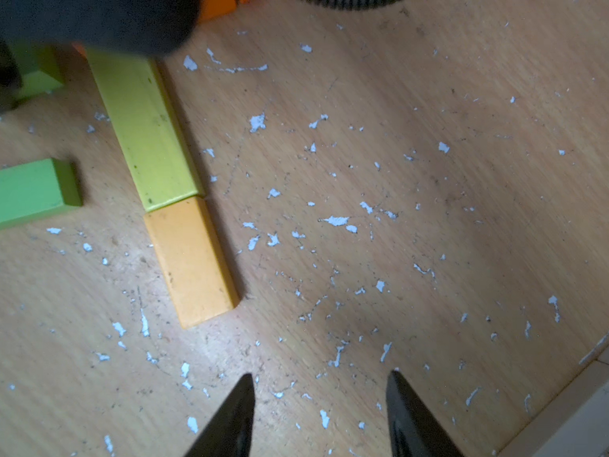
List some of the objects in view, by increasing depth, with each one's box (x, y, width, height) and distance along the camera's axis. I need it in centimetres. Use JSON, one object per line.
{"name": "orange block", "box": [144, 196, 95, 132], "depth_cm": 13.9}
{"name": "yellow-green block", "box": [87, 50, 117, 161], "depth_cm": 14.0}

